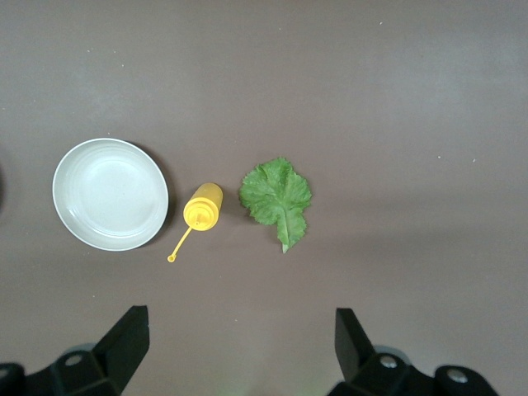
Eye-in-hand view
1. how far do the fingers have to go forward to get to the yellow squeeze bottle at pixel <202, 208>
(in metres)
The yellow squeeze bottle at pixel <202, 208> is 0.271 m ahead.
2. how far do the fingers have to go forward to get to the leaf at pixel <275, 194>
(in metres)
The leaf at pixel <275, 194> is 0.389 m ahead.
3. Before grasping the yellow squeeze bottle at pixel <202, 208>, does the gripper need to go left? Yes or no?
Yes
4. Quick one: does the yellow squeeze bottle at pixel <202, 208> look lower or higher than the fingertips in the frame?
In the frame, the yellow squeeze bottle at pixel <202, 208> appears higher than the fingertips.
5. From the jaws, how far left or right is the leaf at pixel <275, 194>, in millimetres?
Estimate: 31 mm to the right.
